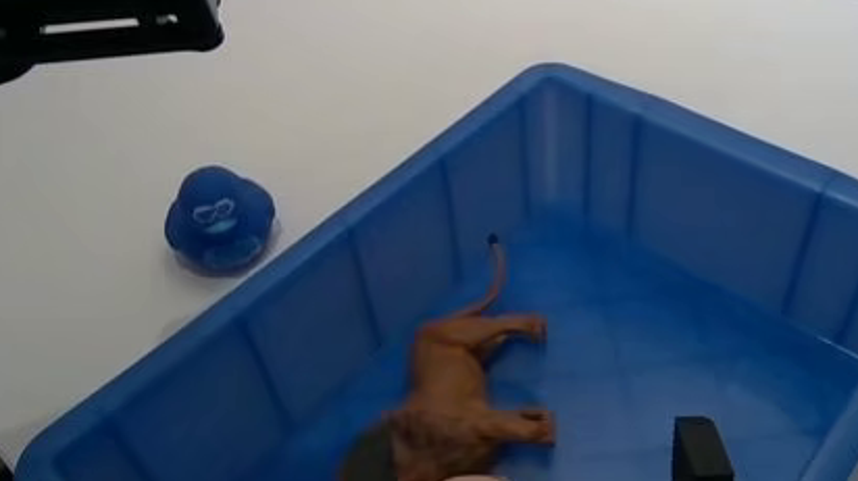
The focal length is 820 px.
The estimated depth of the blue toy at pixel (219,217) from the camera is 33.5 cm.
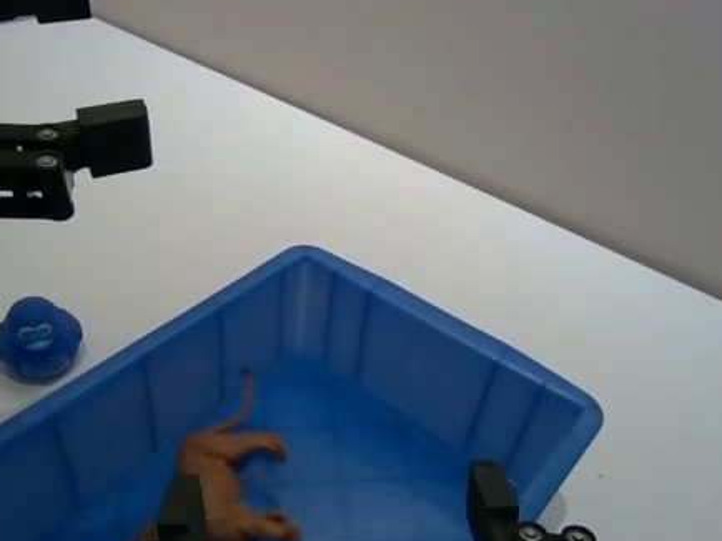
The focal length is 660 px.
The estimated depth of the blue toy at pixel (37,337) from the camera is 34.2 cm.
